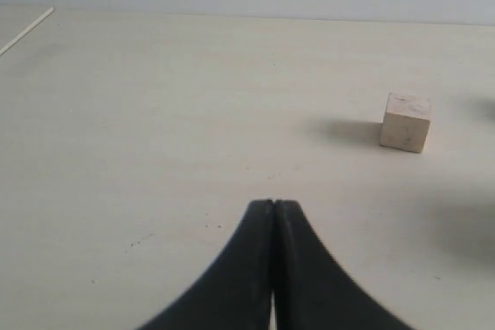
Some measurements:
gripper opening for the small cube - 0.040m
the small cube distance from viewpoint - 0.395m
